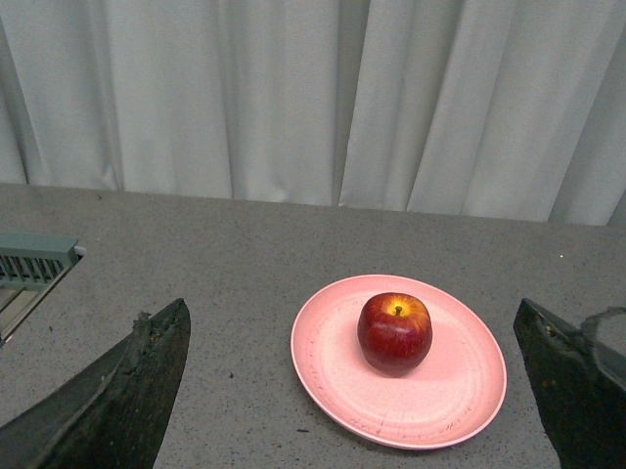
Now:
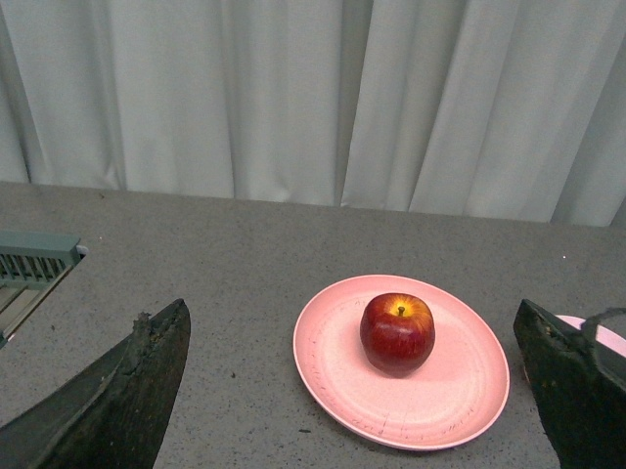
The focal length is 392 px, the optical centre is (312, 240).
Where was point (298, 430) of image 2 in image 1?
[296, 430]
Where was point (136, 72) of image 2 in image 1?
[133, 73]
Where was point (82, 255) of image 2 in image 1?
[80, 256]
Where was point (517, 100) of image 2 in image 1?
[514, 99]
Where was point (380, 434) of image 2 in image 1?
[377, 433]
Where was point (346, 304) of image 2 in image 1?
[344, 304]
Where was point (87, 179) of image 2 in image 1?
[85, 180]
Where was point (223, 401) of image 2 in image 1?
[221, 401]
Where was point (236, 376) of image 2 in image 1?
[234, 376]
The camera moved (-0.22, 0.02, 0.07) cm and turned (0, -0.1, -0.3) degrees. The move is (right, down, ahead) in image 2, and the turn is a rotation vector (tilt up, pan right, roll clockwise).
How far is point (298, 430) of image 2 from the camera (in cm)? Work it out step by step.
In image 1: (296, 430)
Lens distortion: small
With the camera's turn undone = (296, 430) rotated by (0, 0.1, 0.3) degrees = (296, 430)
Shift in x = 296 − 298 = -2 px, too small to triangulate
Estimated depth ≈ 36.3 cm
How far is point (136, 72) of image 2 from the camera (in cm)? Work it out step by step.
In image 1: (133, 73)
Lens distortion: small
With the camera's turn undone = (133, 73) rotated by (0, 0.1, 0.3) degrees = (135, 72)
Shift in x = 135 − 136 = -1 px, too small to triangulate
Estimated depth ≈ 61.9 cm
